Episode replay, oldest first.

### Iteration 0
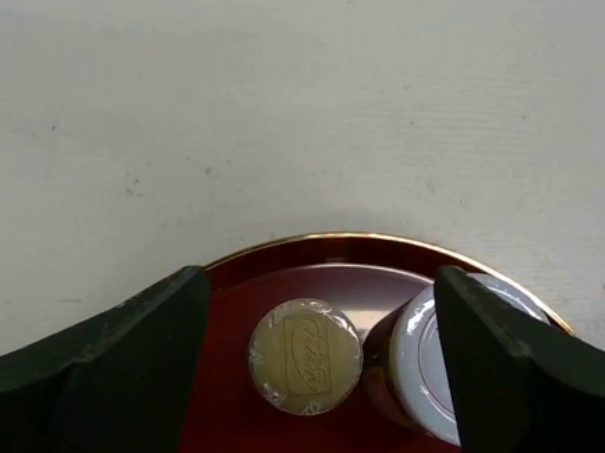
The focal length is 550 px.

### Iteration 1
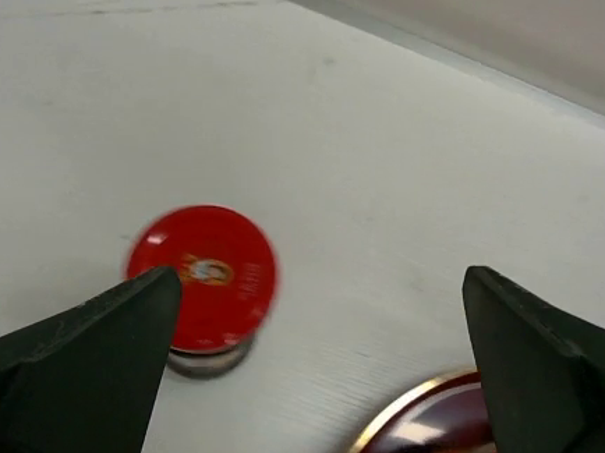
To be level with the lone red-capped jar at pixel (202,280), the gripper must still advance 5 cm.

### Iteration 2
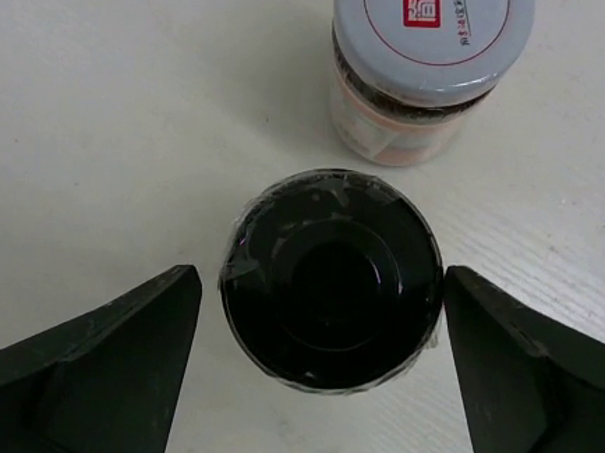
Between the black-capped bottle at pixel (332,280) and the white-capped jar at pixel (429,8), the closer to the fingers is the black-capped bottle.

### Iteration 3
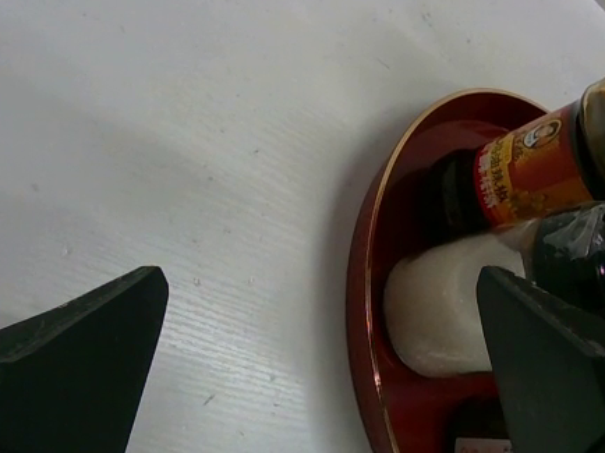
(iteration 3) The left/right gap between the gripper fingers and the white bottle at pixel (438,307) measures 5 cm to the right.
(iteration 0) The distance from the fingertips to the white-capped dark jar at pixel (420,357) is 6 cm.
